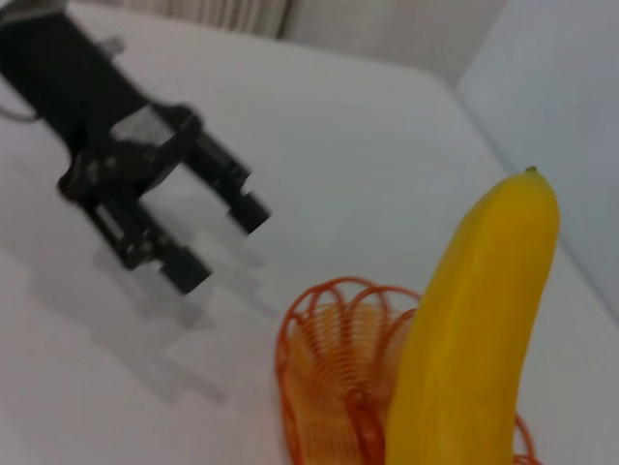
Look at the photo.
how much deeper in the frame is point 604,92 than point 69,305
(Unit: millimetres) 181 mm.
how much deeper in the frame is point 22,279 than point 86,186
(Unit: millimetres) 48 mm.
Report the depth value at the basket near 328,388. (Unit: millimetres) 316 mm.
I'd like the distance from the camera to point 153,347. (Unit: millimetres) 301 mm.
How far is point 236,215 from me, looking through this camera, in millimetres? 317 mm.
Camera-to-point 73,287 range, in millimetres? 311 mm.
